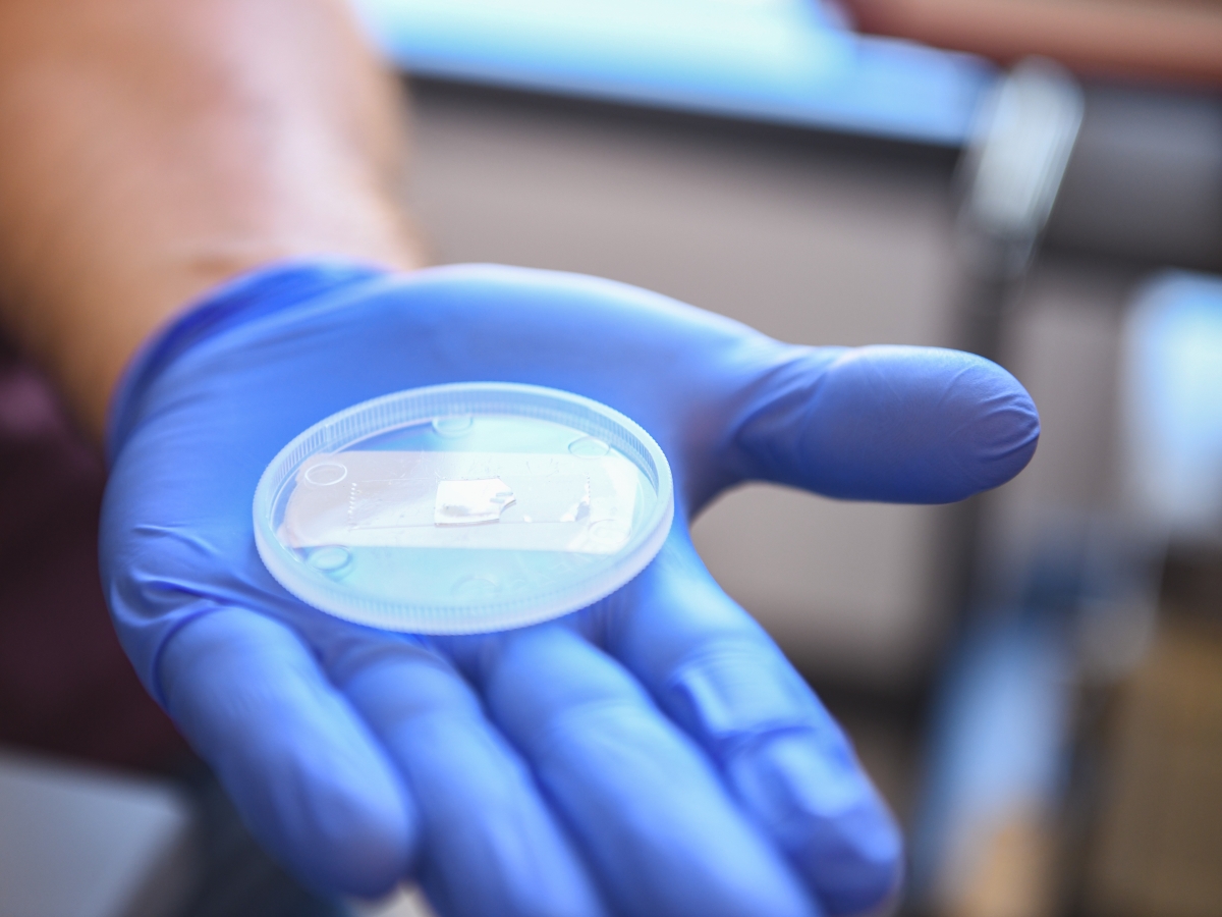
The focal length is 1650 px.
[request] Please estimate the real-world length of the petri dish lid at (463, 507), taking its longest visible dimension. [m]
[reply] 0.090m
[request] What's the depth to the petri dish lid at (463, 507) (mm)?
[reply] 354mm
